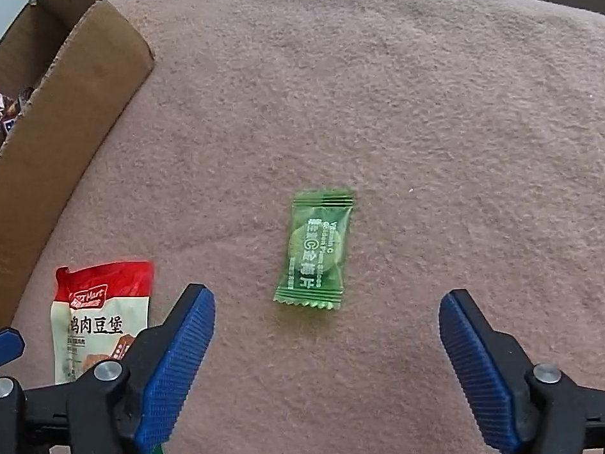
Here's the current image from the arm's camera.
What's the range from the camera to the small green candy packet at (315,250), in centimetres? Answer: approximately 14.2 cm
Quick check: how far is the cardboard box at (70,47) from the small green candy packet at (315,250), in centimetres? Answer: approximately 16.4 cm
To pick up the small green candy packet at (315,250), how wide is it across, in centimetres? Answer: approximately 2.1 cm
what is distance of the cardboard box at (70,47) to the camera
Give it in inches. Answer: approximately 6.5 in
